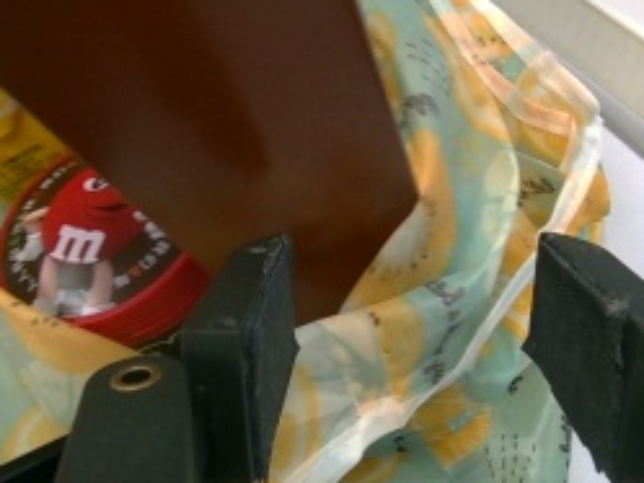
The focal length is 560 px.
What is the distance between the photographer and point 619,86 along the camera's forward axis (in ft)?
0.717

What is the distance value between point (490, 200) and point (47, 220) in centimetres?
12.0

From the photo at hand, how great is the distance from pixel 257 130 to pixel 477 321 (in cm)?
6.6

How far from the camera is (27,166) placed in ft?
0.601

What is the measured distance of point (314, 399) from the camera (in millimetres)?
122

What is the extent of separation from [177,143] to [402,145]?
0.042 meters

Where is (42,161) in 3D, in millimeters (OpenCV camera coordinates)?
(-86, -25, 184)

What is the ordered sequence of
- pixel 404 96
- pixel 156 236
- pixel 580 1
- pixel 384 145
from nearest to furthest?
pixel 384 145 < pixel 404 96 < pixel 156 236 < pixel 580 1

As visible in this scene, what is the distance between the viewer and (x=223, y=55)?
87mm

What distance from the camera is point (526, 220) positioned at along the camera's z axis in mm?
157

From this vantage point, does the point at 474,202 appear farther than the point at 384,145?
Yes

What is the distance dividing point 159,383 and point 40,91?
0.152ft

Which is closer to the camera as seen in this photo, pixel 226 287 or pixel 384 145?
pixel 226 287

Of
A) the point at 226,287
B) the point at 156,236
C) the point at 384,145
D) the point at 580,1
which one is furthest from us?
the point at 580,1

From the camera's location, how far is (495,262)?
128 mm

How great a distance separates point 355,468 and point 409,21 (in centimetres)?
12.6

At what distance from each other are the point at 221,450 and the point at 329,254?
0.199 ft

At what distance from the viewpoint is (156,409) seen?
6.5 centimetres

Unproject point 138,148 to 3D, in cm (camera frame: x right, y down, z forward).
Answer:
(-3.0, -1.5, 9.7)

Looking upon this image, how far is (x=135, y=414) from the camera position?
6.5 cm

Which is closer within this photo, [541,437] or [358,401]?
[358,401]

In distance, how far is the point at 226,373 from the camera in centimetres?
7.2

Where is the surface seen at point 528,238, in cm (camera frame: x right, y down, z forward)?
(5.7, -0.1, 15.0)
